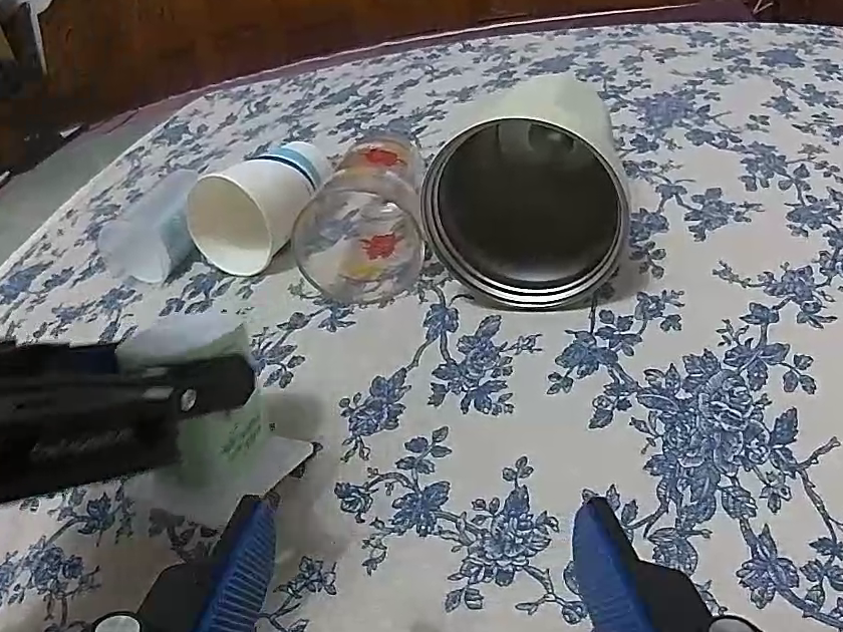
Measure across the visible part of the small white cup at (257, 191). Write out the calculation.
Physical size ≈ 9.8 cm
Endpoints: (204, 257), (297, 142)
Apparent size = √((297 - 204)² + (257 - 142)²) = 148 px
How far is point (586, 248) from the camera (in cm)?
28.0
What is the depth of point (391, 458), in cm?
24.0
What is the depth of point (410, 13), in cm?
129.0
